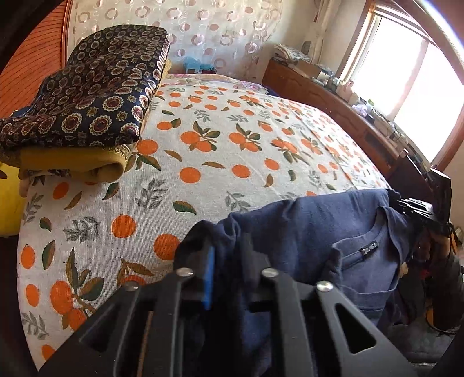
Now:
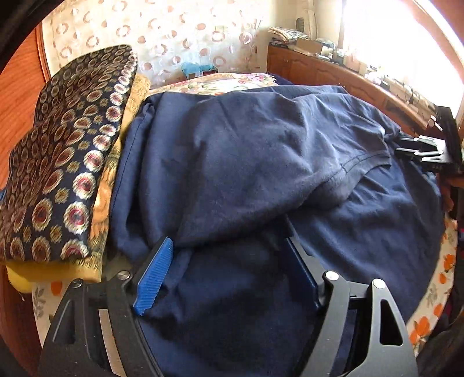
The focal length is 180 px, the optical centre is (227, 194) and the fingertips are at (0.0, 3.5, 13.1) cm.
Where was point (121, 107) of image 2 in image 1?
[161, 72]
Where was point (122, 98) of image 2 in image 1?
[162, 67]
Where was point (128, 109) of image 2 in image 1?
[161, 78]
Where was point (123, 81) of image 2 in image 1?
[163, 56]
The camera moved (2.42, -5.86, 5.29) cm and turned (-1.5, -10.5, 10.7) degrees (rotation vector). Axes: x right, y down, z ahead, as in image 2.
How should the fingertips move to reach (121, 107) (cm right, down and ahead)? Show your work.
In image 1: (161, 72)
Lens distortion: noticeable, but triangulation still works here
With the camera's turn undone = (161, 72) rotated by (1.5, 10.5, -10.7) degrees = (175, 83)
Parallax in x = 175 - 121 = 54 px
Pixels from centre = 175 - 227 = -52 px
Depth = (focal length * move right - pixels from centre * move ahead) / parallax = (180 * 2.42 - (-52) * 5.29) / 54 = (435.6 - (-275.08)) / 54 = 710.68 / 54 = 13.2 cm
Right of the camera ~ -10.0 cm
Down from the camera ~ -8.2 cm
From the fingertips = (right, down, depth) - fingertips = (-10.0, -8.2, 13.2) - (0.0, 3.5, 13.1) = (-10.0, -11.7, 0.1) cm
Between the fingers? no
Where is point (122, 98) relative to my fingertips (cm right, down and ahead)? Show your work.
In image 1: (162, 67)
Lens distortion: noticeable, but triangulation still works here
With the camera's turn undone = (162, 67) rotated by (1.5, 10.5, -10.7) degrees = (175, 78)
Parallax in x = 175 - 122 = 53 px
Pixels from centre = 175 - 227 = -52 px
Depth = (focal length * move right - pixels from centre * move ahead) / parallax = (180 * 2.42 - (-52) * 5.29) / 53 = (435.6 - (-275.08)) / 53 = 710.68 / 53 = 13.4 cm
Right of the camera ~ -10.3 cm
Down from the camera ~ -9.4 cm
From the fingertips = (right, down, depth) - fingertips = (-10.3, -9.4, 13.4) - (0.0, 3.5, 13.1) = (-10.3, -12.9, 0.3) cm
Between the fingers? no
